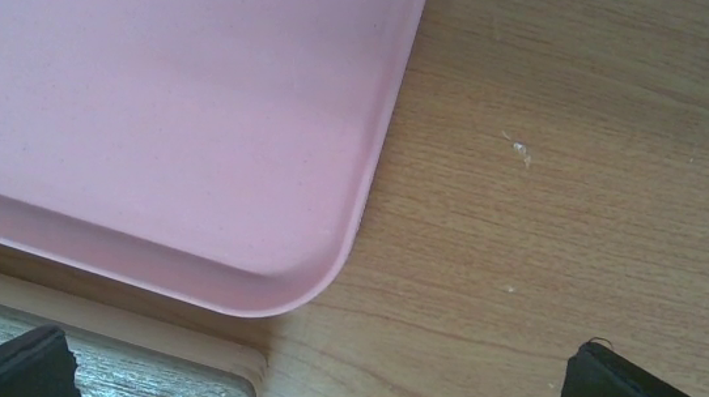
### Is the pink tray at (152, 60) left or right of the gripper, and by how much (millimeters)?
59mm to the left

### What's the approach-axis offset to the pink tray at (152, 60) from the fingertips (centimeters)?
10.2cm

